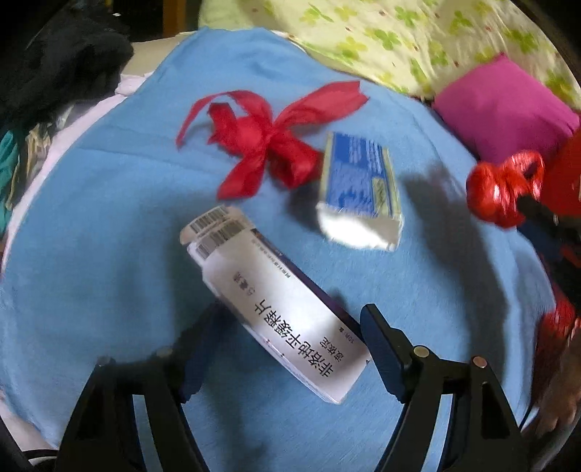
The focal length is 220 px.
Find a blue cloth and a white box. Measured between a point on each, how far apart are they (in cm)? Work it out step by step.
Blue cloth: pixel (109, 218), depth ≈ 14.0 cm
White box: pixel (272, 301), depth ≈ 10.2 cm
Difference in the image plane ≈ 15.0 cm
Depth difference = 14.0 - 10.2 = 3.8 cm
Straight-line distance = √(difference in the image plane² + depth difference²) = √(15.0² + 3.8²) = 15.5 cm
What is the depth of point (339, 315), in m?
0.106
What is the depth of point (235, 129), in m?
0.175
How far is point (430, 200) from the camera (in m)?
0.204
